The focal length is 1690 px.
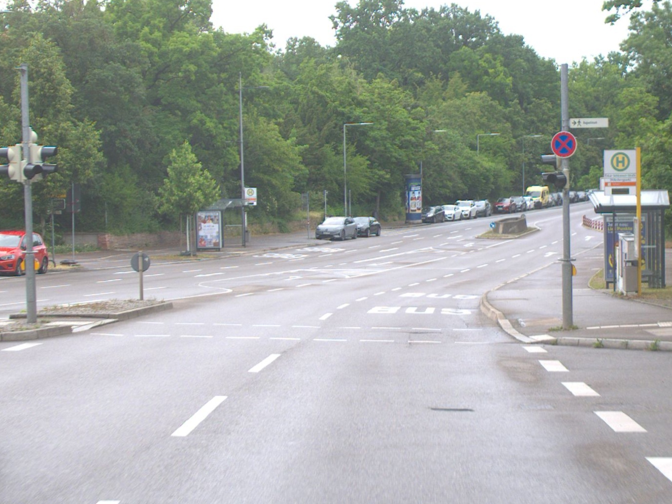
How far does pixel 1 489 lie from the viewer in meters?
10.1

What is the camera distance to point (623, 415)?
46.9 feet

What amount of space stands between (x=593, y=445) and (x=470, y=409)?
2.88 metres

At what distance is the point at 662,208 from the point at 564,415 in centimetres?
3301

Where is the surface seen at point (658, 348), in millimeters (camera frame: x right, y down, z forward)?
(4196, 1251, 21944)

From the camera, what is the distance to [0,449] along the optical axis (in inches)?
474

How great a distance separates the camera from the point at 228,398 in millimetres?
15696

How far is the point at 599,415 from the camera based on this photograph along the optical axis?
1436 cm

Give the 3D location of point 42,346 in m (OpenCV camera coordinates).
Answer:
(-4.04, 1.29, 23.25)

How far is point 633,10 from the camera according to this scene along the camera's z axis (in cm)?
3887

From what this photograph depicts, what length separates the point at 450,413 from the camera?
578 inches

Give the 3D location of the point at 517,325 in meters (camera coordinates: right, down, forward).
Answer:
(3.13, 1.27, 29.13)

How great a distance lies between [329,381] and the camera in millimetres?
17865

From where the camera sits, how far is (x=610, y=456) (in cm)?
1168

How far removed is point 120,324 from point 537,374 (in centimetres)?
1131
